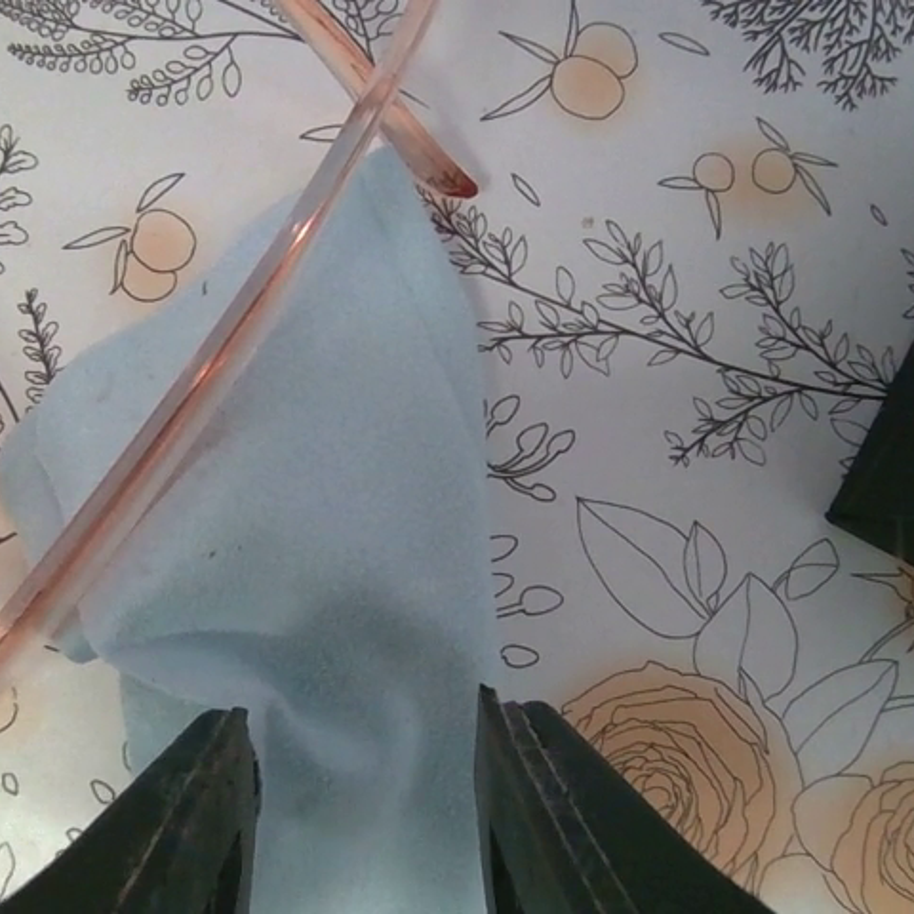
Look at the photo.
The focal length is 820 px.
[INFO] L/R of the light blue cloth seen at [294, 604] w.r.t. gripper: Left
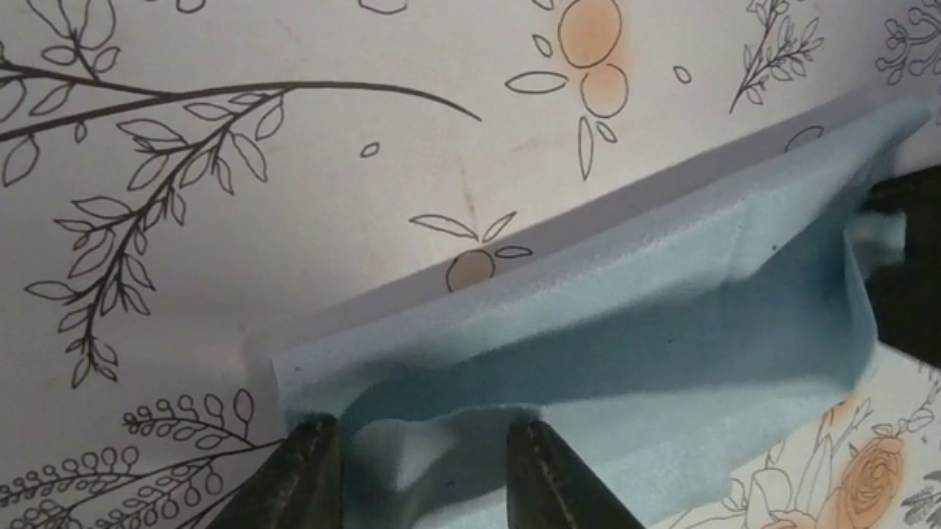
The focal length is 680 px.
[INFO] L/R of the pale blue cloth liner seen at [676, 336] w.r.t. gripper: Right
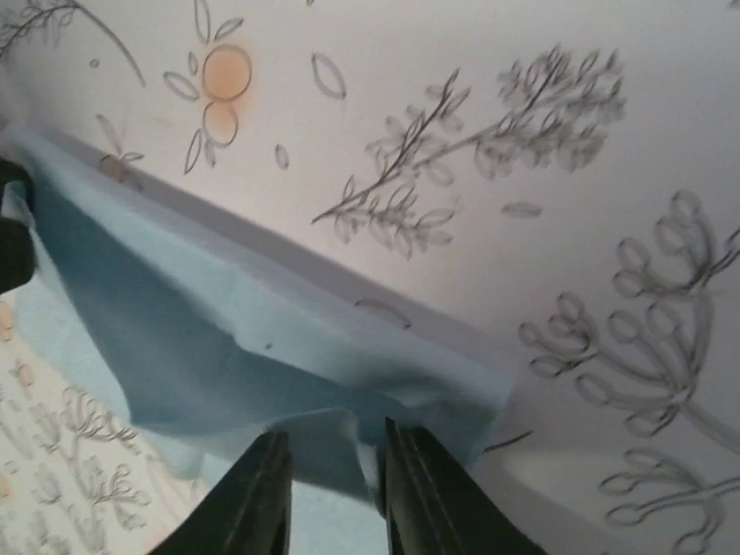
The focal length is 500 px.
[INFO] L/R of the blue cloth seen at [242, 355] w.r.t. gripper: Left
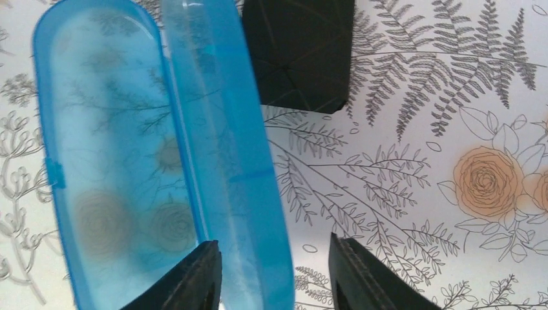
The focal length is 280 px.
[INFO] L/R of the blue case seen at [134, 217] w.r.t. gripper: Left
